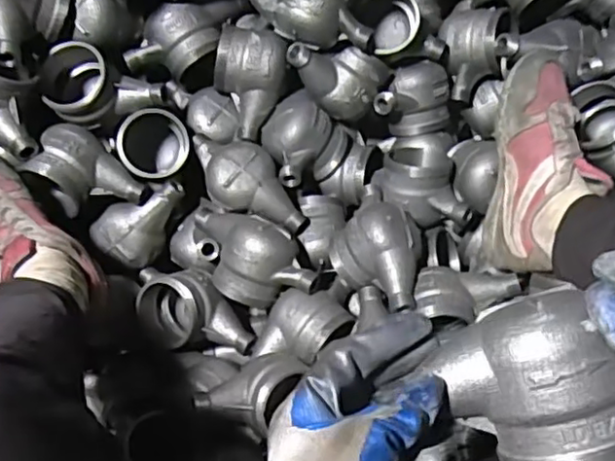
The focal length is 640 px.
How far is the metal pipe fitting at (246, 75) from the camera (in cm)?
76.1
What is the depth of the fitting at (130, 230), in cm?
74.7
